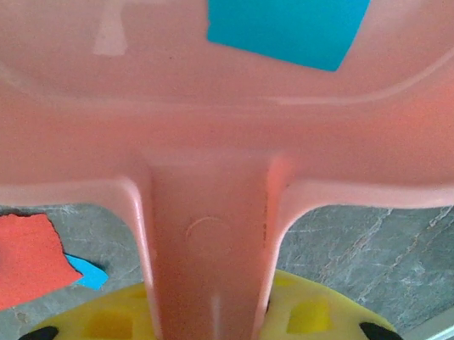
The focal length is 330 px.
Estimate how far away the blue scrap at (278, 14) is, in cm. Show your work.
Physical size ~ 3.6 cm
Opposite edges: (208, 14), (364, 14)
Size in the image = 364 - 208 = 156 px
Depth = focal length * physical size / size in the image = 330 * 3.6 / 156 = 7.6 cm
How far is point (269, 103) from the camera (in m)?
0.084
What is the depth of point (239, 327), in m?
0.073
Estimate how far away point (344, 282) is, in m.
0.161
